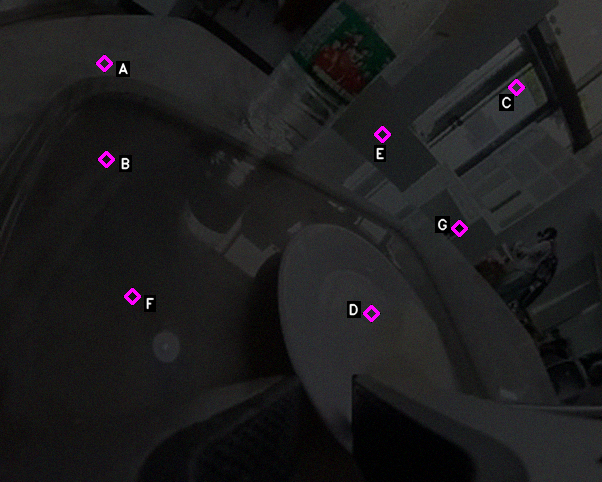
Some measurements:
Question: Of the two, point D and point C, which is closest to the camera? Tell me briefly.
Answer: Point D is nearer the lens.

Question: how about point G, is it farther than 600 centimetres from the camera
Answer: No.

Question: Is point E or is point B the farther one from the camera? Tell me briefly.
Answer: It's point E.

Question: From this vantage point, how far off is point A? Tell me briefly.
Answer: Roughly 14.0 centimetres from the viewpoint.

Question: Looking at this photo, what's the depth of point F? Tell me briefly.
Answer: The camera is 9.5 centimetres from point F.

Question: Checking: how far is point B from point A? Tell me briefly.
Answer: That's roughly 8.4 centimetres.

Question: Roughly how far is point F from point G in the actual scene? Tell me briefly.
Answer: The distance is about 302.8 centimetres.

